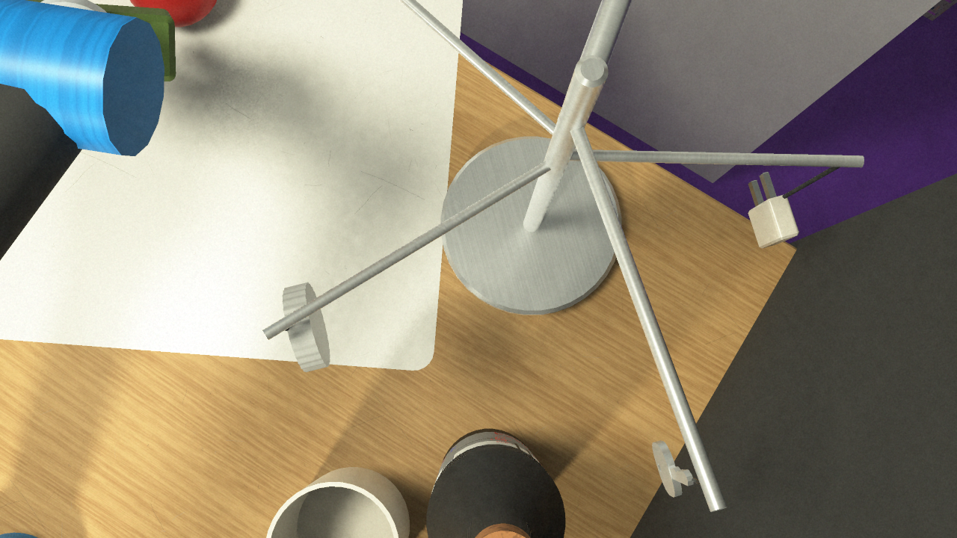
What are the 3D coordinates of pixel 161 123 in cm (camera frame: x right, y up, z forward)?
(-25.6, 11.7, 67.0)

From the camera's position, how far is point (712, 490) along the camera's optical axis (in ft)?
1.027

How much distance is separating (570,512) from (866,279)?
28.1 centimetres

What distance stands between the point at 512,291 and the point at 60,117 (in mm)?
362

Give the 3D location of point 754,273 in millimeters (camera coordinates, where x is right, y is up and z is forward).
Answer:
(219, -3, 659)

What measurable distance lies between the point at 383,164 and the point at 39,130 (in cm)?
33.5

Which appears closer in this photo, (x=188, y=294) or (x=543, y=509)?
(x=543, y=509)

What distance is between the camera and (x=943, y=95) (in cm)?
152.9

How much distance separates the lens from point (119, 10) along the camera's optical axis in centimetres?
49.6

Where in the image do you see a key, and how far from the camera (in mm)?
(669,470), 370 mm

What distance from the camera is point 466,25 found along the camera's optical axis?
1490mm

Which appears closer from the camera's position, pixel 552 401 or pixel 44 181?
pixel 44 181

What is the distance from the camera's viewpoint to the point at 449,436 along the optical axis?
2.101ft

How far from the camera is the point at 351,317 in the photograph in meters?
0.651

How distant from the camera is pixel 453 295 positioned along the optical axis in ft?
2.147

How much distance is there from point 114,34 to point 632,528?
0.491 meters

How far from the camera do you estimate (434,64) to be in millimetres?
679

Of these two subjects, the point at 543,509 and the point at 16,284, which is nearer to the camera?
the point at 543,509
